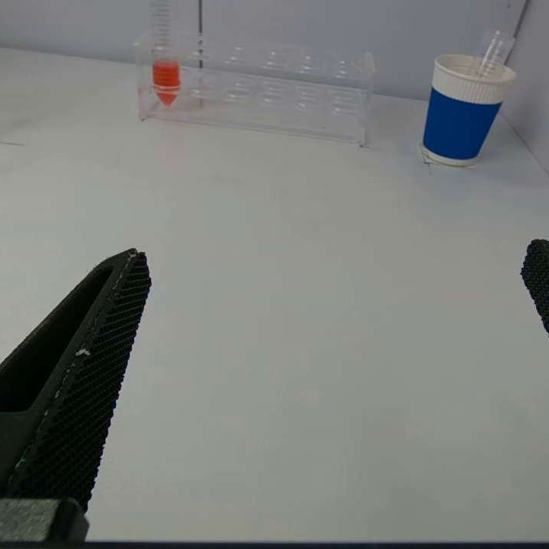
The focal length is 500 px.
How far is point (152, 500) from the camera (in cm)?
21.0
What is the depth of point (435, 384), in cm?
27.7
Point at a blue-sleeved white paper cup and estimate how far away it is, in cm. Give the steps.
Location: (468, 96)
Edges: (459, 164), (474, 76)
Size in pixels = sqrt((474 - 459)^2 + (164 - 76)^2) = 89 px
Physical size: about 8.6 cm
Depth = focal length * physical size / size in pixels = 500 * 8.6 / 89 = 48.3 cm
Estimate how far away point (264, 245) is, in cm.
36.4
